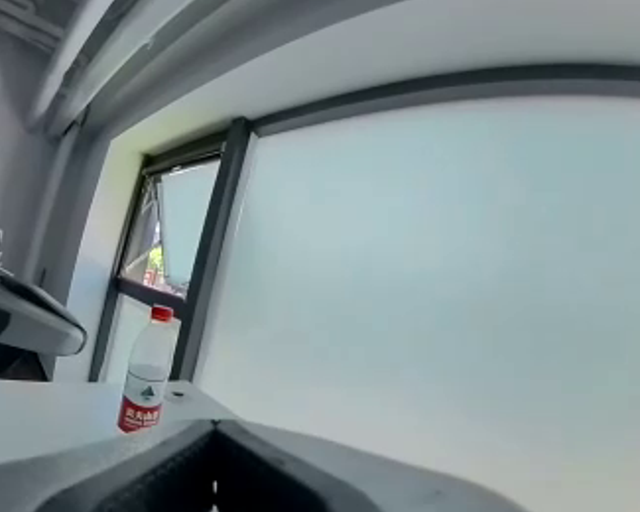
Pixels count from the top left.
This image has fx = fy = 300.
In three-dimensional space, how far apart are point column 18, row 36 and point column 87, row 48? Approximately 0.69 m.
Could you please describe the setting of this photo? It is an indoor room with pale walls and large, dark-framed frosted windows, one section of which is tilted open.
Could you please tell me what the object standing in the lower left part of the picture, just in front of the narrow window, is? A clear plastic bottle with a red cap
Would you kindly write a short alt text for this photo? A wrist-camera view of a red-capped bottle on a white surface beside large frosted windows.
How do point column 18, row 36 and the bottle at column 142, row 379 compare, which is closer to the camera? The bottle at column 142, row 379.
